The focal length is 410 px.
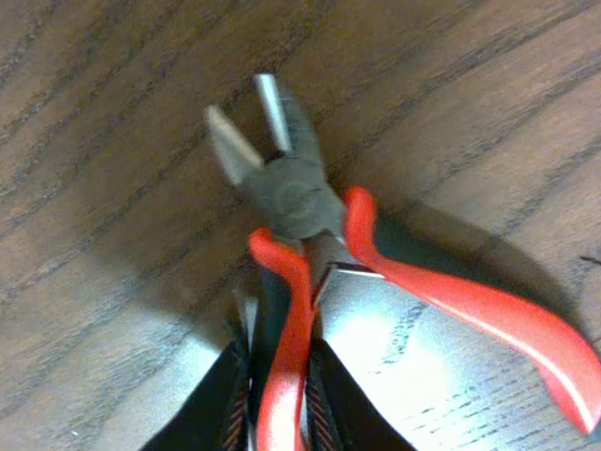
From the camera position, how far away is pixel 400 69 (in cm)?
7.7

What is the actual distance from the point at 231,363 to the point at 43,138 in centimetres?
5.8

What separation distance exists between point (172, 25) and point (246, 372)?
69mm

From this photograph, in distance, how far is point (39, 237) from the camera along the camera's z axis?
0.084 metres

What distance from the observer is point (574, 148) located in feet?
0.273

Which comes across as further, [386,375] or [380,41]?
[386,375]

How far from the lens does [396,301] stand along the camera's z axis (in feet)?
0.306

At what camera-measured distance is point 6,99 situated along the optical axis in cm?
7.4

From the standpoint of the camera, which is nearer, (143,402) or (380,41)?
(380,41)

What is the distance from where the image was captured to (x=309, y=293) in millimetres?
89

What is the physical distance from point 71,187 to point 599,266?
0.375 feet

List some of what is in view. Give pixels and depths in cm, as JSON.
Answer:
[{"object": "pliers", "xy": [298, 194], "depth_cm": 8.3}]

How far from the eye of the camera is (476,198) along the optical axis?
8.6cm

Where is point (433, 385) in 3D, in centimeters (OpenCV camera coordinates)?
(3.2, 3.9, 10.1)

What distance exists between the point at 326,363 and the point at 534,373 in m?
0.056

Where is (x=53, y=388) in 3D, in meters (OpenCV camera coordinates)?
(-0.062, 0.041, 0.097)

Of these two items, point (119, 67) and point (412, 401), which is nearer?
point (119, 67)

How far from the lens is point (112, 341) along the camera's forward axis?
0.093m
